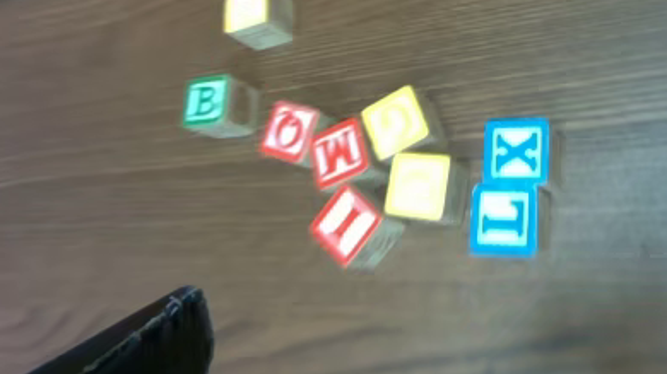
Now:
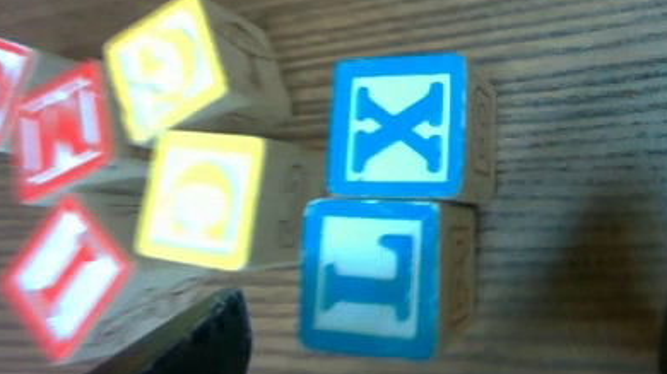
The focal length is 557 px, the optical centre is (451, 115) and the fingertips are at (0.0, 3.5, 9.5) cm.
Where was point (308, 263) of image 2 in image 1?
[473, 214]
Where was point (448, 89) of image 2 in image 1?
[540, 135]
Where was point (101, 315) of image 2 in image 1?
[364, 243]
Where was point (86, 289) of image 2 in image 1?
[356, 231]
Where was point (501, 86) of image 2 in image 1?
[562, 134]
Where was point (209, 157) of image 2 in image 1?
[422, 166]
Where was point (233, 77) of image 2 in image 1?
[430, 128]
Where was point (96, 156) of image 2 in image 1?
[358, 165]
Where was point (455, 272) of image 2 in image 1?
[541, 220]
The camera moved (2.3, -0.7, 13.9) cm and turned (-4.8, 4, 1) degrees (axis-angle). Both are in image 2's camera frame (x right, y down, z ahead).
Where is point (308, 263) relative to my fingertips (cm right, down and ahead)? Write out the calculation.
In image 1: (473, 214)
Lens distortion: small
Without the rotation = (473, 214) rotated by (4.8, -4, -1) degrees = (435, 166)
Disparity in x = 435 - 308 = 127 px
Pixels from centre = 435 - 451 = -16 px
Depth = (focal length · move right - pixels from centre · move ahead) / disparity = (557 · 2.3 - (-16) · 13.9) / 127 = (1281.1 - (-222.4)) / 127 = 1503.5 / 127 = 11.8 cm
Right of the camera = (x - centre x) · depth / focal length = (308 - 451) · 11.8 / 557 = -3.0 cm
Down from the camera = (y - centre y) · depth / focal length = (263 - 115) · 11.8 / 557 = 3.1 cm
Offset = (right, down, depth) - fingertips = (-3.0, 3.1, 11.8) - (0.0, 3.5, 9.5) = (-3.0, -0.4, 2.3) cm
Is that point where the fingertips would close? no
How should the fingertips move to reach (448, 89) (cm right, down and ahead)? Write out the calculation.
In image 1: (540, 135)
Lens distortion: small
Without the rotation = (540, 135) rotated by (4.8, -4, -1) degrees = (500, 87)
Disparity in x = 500 - 448 = 52 px
Pixels from centre = 500 - 451 = 49 px
Depth = (focal length · move right - pixels from centre · move ahead) / disparity = (557 · 2.3 - 49 · 13.9) / 52 = (1281.1 - 681.1) / 52 = 600 / 52 = 11.5 cm
Right of the camera = (x - centre x) · depth / focal length = (448 - 451) · 11.5 / 557 = -0.1 cm
Down from the camera = (y - centre y) · depth / focal length = (89 - 115) · 11.5 / 557 = -0.5 cm
Offset = (right, down, depth) - fingertips = (-0.1, -0.5, 11.5) - (0.0, 3.5, 9.5) = (-0.1, -4.0, 2.0) cm
Is that point where the fingertips would close? no
